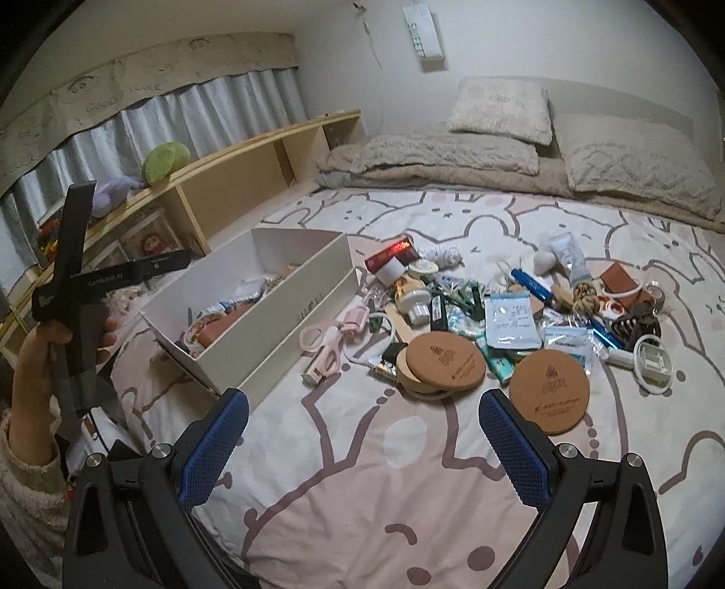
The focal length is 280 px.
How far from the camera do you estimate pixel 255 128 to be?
105.9 centimetres

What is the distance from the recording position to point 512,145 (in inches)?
28.63

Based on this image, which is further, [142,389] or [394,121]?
[394,121]

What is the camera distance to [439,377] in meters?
0.287

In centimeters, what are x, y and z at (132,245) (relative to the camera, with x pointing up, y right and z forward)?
(20.1, -70.4, 61.1)

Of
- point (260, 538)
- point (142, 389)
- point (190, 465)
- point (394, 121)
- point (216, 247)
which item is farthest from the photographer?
point (394, 121)

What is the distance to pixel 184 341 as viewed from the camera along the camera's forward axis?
0.394 m

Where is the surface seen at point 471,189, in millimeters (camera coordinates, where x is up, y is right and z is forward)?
(382, 331, 770)

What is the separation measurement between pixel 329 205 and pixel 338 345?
26.12 inches

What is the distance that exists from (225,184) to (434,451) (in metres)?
1.166

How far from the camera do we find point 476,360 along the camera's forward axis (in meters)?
0.311

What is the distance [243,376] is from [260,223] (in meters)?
0.696

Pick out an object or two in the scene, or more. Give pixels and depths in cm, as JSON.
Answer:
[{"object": "box", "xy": [281, 335], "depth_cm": 36.6}, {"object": "wooden shelf", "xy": [254, 168], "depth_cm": 106.2}, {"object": "pink curler", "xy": [333, 345], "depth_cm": 38.1}]

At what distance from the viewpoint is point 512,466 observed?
76mm

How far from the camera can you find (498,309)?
34.4cm

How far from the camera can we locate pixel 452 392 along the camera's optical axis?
0.298 m

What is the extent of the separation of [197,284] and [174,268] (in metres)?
0.321

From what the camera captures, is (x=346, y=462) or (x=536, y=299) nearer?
(x=346, y=462)
